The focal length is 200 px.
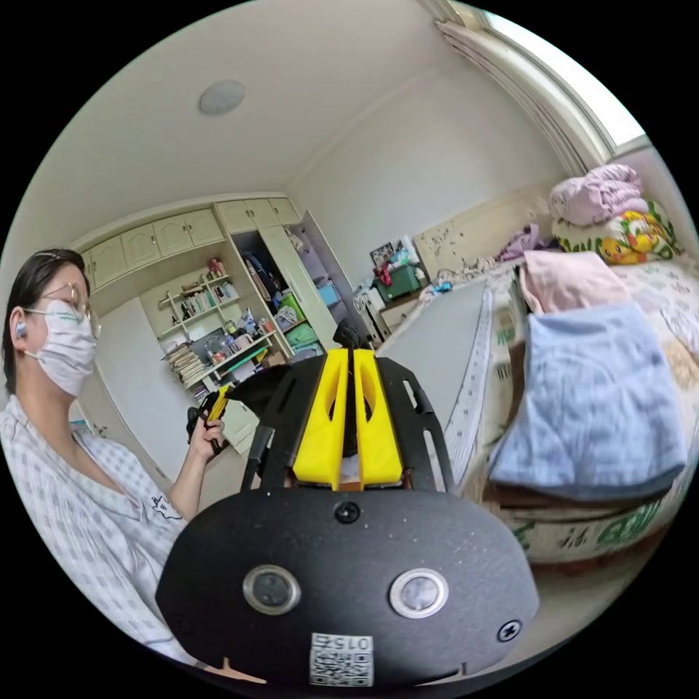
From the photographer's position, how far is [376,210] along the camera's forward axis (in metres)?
2.45

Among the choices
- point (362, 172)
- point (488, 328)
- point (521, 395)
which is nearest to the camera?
point (521, 395)

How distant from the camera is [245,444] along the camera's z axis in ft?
6.78

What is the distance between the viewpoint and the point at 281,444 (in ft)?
0.21

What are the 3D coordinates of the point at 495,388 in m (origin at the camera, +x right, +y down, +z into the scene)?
(0.382, 0.092, 0.432)

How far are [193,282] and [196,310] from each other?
1.628ft

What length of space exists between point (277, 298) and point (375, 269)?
1.44 metres

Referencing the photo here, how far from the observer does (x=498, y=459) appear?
9.37 inches

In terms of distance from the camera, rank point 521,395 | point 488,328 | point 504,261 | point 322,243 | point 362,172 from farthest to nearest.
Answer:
point 322,243
point 362,172
point 504,261
point 488,328
point 521,395

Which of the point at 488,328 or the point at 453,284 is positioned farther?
the point at 453,284

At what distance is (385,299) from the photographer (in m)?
2.65

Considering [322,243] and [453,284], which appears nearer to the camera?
[453,284]

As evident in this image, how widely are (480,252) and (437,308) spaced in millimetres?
1298

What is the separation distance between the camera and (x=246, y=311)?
278.6cm

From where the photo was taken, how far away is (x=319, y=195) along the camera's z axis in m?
2.75

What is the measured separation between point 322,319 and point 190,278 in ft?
7.11

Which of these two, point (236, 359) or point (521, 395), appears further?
point (236, 359)

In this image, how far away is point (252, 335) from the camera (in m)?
2.59

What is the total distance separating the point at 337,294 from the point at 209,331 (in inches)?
85.10

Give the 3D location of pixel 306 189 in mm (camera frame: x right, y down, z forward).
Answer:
(-682, -2778, 2796)

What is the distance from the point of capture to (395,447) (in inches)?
2.56

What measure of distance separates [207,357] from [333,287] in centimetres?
228.3

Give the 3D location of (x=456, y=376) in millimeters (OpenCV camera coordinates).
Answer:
(330, 73, 553)
